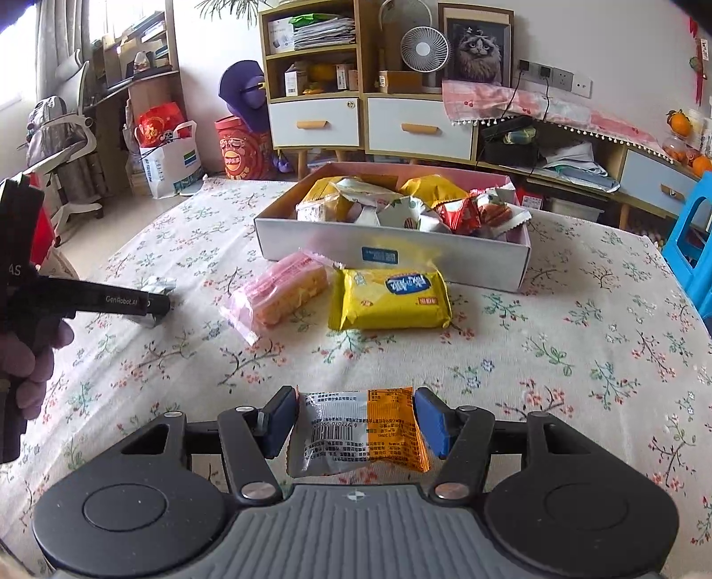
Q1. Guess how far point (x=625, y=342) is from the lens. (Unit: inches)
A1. 8.4 in

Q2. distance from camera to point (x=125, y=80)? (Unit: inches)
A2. 42.1 in

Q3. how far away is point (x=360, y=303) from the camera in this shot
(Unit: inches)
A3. 9.0 in

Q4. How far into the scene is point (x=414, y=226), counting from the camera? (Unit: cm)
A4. 28.2 cm

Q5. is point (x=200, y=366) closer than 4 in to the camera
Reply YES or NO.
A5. NO

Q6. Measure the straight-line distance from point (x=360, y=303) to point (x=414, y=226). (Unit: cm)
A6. 10.0 cm

